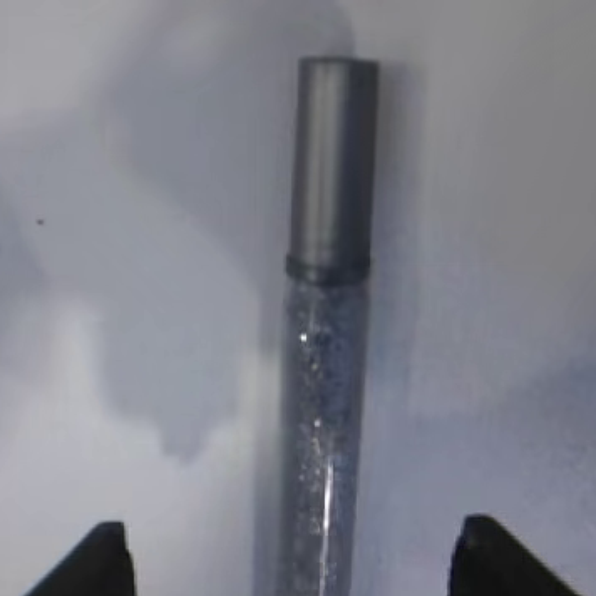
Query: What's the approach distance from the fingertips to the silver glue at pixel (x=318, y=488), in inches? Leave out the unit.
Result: 0.8
